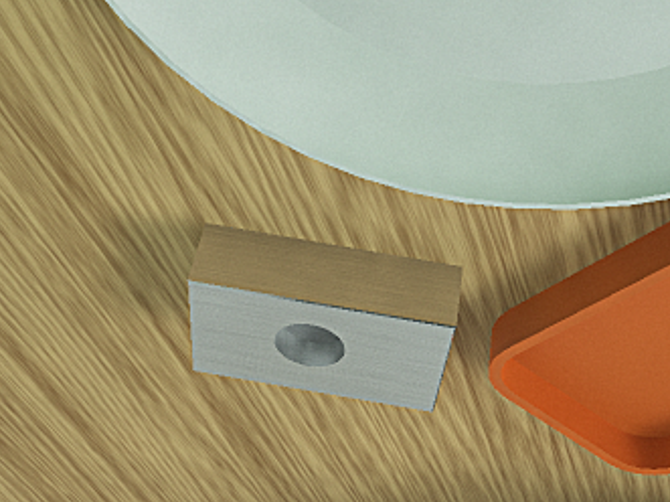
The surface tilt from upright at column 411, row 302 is 0 deg.
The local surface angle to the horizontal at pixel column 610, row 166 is 36 deg.
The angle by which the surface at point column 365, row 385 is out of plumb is 90 deg.
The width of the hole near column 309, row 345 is 23 mm.
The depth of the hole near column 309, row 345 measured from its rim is 10 mm.
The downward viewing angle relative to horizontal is 40 deg.
